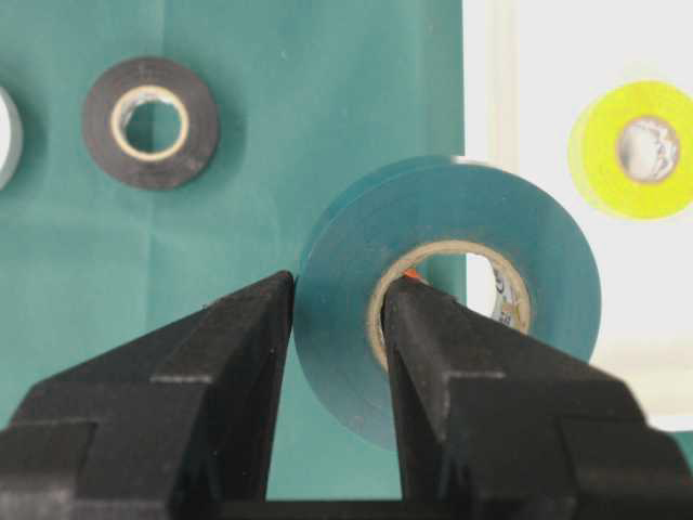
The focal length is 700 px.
Where along the depth axis is the spot at pixel (179,408), counting from the camera?
=> The camera's distance to the spot at pixel (179,408) comes out to 8.5 centimetres.
Where along the depth axis is the spot at pixel (288,170), counting from the camera?
=> The camera's distance to the spot at pixel (288,170) comes out to 37.1 centimetres.
Where along the depth axis is the spot at pixel (582,438), counting from the camera?
=> The camera's distance to the spot at pixel (582,438) comes out to 7.8 centimetres.
Where along the depth axis is the spot at pixel (199,184), counting from the camera?
=> The camera's distance to the spot at pixel (199,184) comes out to 36.6 centimetres.
Where along the depth axis is the spot at pixel (552,151), counting from the camera?
=> The camera's distance to the spot at pixel (552,151) comes out to 38.3 centimetres.
Where along the depth axis is the spot at pixel (458,20), counting from the camera?
=> The camera's distance to the spot at pixel (458,20) comes out to 37.5 centimetres.
Determine the distance from the spot at pixel (199,184) to the spot at pixel (179,408).
=> The distance from the spot at pixel (199,184) to the spot at pixel (179,408) is 29.3 centimetres.
